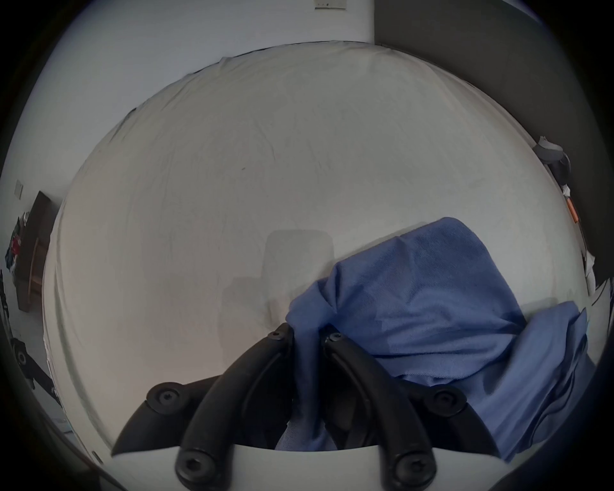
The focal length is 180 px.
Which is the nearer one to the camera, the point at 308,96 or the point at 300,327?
the point at 300,327

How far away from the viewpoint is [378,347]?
96mm

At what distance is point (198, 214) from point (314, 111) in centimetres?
17.4

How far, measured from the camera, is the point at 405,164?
14.0 centimetres

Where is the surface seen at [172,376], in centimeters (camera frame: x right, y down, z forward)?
(-10.2, 9.9, 8.9)

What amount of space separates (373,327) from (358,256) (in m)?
0.05

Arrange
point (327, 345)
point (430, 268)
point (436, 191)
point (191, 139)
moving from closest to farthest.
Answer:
1. point (327, 345)
2. point (430, 268)
3. point (436, 191)
4. point (191, 139)

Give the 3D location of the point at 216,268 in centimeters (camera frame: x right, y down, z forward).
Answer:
(-6.4, 1.5, 11.8)

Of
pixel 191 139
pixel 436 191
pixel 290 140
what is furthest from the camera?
pixel 191 139

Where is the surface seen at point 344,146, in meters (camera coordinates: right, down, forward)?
(0.035, -0.094, 0.152)

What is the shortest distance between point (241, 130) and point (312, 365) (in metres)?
0.24

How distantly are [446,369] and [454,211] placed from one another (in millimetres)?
124

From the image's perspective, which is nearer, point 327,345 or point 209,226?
point 327,345

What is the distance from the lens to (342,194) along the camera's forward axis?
5.19 inches

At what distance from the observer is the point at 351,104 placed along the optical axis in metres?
0.18

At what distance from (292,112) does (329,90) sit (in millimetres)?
87

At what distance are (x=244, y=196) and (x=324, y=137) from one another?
9.6 centimetres

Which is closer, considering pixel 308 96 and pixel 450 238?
pixel 450 238

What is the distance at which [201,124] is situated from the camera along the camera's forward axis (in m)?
0.20

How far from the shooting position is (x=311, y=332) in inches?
3.73

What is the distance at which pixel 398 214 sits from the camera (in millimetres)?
122

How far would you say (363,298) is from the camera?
105mm

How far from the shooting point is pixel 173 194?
150 mm
